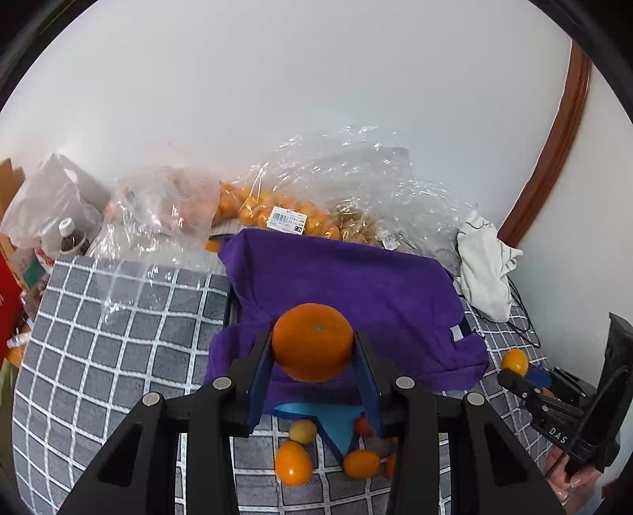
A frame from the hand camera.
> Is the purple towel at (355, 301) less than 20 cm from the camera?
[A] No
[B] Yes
A
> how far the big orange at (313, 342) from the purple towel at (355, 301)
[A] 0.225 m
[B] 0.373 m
A
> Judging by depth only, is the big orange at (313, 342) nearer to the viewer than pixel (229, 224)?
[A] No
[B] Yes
B
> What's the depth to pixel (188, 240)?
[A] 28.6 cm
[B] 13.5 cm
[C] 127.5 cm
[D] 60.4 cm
A
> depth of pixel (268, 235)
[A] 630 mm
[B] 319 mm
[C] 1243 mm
B
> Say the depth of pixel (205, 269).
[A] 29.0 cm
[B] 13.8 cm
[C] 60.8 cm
A
